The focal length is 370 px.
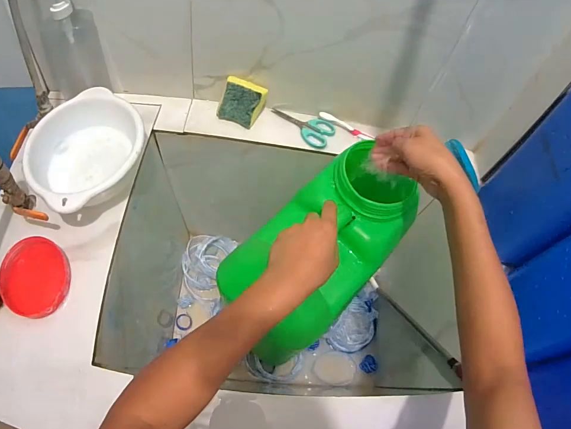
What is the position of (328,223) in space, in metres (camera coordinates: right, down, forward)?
(0.050, 0.010, 0.421)

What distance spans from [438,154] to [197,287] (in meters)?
0.693

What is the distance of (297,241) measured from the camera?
0.399 meters

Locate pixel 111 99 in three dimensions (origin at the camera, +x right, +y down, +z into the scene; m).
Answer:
(-0.290, -0.192, 0.537)

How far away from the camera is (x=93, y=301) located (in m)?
0.462

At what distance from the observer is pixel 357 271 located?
0.506 meters

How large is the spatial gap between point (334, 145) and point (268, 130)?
4.76 inches

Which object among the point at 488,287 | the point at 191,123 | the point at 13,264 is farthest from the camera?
the point at 191,123

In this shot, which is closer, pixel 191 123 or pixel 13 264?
pixel 13 264

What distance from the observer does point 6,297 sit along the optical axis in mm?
428

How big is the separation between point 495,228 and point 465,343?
349 mm

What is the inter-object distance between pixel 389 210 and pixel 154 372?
36.0 centimetres

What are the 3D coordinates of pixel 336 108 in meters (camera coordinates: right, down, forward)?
(0.098, -0.204, 0.677)

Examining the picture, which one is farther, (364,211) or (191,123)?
(191,123)

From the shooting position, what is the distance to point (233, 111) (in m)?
0.626

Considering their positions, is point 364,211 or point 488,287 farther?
point 364,211

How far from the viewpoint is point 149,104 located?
2.092ft

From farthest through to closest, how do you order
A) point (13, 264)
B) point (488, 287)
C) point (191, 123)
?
point (191, 123) > point (13, 264) > point (488, 287)

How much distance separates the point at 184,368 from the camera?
11.97 inches

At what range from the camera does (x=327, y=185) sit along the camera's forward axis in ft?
1.732

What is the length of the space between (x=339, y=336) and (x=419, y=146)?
2.060 feet

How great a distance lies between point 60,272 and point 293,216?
1.170 ft

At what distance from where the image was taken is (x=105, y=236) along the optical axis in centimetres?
51.0
